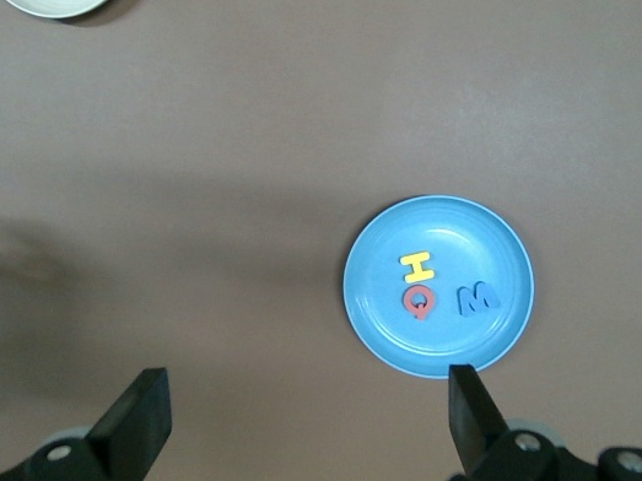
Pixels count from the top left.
Tell me the width of the blue plate in the real world. Measure in cm.
19.7
If I'm looking through this camera, how far away is the blue plate (cm)?
51.7
